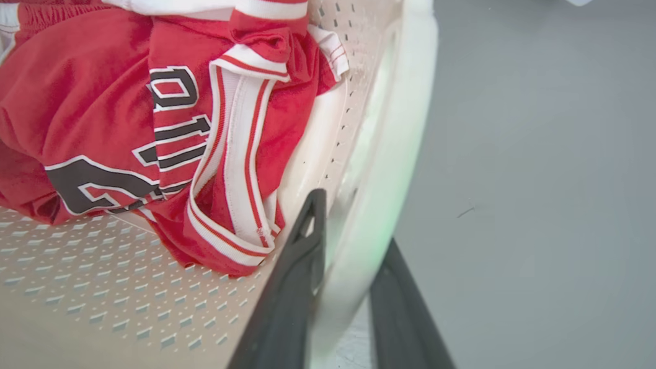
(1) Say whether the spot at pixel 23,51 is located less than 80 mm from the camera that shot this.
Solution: no
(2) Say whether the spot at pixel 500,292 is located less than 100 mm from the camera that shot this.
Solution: no
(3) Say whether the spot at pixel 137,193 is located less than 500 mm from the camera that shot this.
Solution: yes
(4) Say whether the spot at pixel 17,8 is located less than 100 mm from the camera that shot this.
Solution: no
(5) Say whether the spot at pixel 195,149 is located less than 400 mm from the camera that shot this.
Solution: yes
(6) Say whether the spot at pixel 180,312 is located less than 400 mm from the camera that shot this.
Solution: yes
